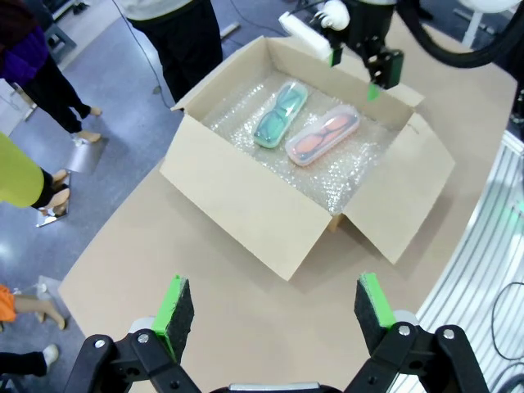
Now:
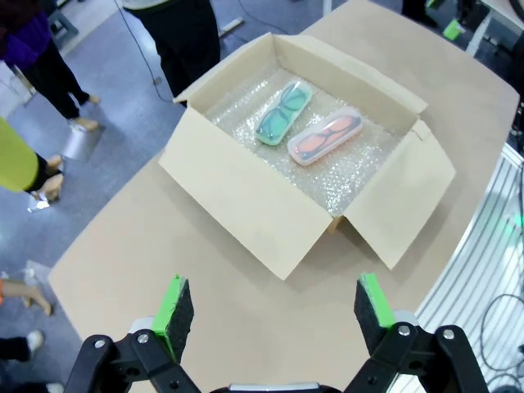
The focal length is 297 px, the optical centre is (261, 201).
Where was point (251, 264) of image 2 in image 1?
[256, 266]
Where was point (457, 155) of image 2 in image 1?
[456, 146]
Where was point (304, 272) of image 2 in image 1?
[306, 272]
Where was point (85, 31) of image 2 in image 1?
[82, 44]
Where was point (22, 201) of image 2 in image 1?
[30, 217]
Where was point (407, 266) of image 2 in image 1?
[411, 260]
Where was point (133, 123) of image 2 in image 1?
[135, 133]
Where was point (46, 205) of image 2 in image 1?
[53, 220]
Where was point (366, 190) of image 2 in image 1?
[364, 187]
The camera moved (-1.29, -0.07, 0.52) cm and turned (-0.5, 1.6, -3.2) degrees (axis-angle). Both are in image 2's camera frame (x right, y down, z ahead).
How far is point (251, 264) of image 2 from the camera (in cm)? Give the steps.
Match in image 1: (256, 266)
Lens distortion: small
Without the rotation = (256, 266) rotated by (0.5, -1.6, 3.2) degrees = (244, 263)
Parallax in x = 244 − 251 = -7 px, too small to triangulate
Depth by eye ≈ 51.0 cm
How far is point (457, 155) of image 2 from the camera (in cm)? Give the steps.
Match in image 1: (456, 146)
Lens distortion: too large to triangulate
Depth by eye ≈ 54.3 cm
